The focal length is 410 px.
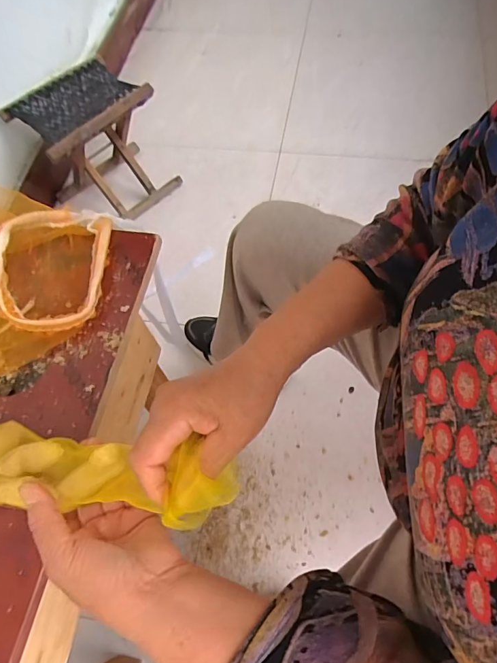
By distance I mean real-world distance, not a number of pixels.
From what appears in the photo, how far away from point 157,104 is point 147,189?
511mm

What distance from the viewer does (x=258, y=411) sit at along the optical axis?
286mm

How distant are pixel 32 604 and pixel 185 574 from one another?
0.16 meters

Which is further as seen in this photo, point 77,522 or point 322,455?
point 322,455

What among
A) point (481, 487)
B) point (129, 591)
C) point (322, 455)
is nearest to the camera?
point (481, 487)

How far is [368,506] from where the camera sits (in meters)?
0.76

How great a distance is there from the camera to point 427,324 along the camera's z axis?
24.2 cm

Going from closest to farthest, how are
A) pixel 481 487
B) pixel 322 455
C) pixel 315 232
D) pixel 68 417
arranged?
pixel 481 487 → pixel 68 417 → pixel 315 232 → pixel 322 455

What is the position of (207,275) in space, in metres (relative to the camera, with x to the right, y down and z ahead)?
(-0.100, -0.138, 1.081)

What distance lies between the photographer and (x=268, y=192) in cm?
127.0

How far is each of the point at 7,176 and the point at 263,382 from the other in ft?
4.06

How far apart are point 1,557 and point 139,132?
1.36 m

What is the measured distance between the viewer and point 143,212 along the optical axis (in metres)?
1.23

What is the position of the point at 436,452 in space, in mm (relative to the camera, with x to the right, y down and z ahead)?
(105, 68, 219)

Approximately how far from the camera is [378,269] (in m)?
0.32

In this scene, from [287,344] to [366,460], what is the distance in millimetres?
605

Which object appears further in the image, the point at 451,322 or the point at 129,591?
the point at 129,591

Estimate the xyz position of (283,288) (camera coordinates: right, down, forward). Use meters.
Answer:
(0.043, -0.048, 0.484)

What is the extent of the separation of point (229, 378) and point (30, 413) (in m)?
0.24

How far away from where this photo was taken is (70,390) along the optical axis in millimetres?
412

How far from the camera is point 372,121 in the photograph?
151.8cm

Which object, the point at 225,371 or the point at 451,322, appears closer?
the point at 451,322

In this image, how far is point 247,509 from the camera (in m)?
0.79
